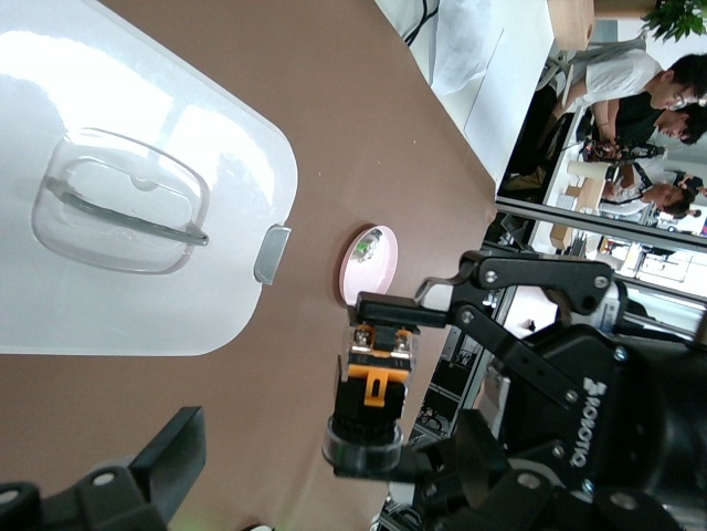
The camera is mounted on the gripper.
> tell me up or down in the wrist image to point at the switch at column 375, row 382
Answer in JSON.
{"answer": "up"}
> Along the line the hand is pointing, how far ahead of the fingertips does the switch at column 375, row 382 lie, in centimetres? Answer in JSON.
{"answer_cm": 1.4}
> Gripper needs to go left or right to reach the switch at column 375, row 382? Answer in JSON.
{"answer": "right"}
